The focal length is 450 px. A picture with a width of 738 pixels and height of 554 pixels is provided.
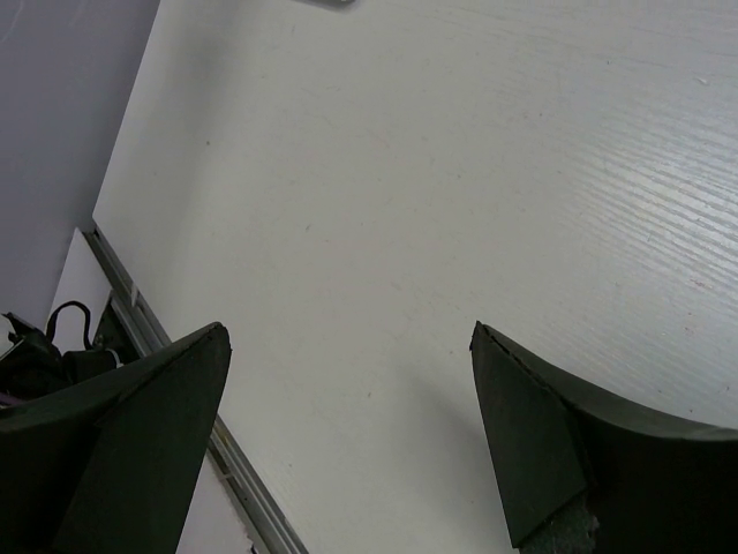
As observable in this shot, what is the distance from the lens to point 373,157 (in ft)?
1.102

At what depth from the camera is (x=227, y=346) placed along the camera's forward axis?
0.151 metres

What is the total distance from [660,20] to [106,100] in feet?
2.289

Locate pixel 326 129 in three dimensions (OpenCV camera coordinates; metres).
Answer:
(-0.035, -0.126, 0.370)

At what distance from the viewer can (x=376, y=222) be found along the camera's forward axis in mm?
328

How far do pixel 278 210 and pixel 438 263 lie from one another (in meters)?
0.174

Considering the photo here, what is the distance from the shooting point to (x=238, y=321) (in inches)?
16.69

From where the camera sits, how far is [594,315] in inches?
9.07

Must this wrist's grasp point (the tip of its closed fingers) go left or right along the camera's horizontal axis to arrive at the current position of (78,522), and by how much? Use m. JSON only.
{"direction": "left", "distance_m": 0.041}

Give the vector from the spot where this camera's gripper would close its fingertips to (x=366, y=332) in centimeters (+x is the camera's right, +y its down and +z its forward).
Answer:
(0.4, 1.9, 17.5)

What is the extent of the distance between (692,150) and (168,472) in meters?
0.249

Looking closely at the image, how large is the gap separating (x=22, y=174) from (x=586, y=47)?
0.728 m

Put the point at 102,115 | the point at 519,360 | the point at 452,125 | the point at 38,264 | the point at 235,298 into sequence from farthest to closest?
1. the point at 38,264
2. the point at 102,115
3. the point at 235,298
4. the point at 452,125
5. the point at 519,360

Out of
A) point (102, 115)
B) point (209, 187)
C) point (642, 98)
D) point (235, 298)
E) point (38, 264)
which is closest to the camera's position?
point (642, 98)

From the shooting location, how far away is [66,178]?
2.211ft

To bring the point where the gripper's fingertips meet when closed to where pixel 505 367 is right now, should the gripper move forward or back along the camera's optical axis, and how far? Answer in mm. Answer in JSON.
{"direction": "back", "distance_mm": 36}

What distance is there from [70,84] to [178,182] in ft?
0.866

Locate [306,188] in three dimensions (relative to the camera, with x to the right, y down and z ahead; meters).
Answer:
(-0.053, -0.080, 0.380)

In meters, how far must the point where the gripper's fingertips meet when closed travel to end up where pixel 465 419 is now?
0.151

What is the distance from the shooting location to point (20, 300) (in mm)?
720

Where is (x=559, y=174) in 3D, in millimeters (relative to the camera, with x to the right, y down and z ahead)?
(105, -60, 248)

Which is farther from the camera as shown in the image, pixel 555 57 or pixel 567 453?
pixel 555 57

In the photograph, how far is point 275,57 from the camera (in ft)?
1.398

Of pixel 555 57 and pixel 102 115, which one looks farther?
pixel 102 115

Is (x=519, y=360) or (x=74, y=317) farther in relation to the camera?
(x=74, y=317)

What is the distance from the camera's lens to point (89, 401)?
0.082 m
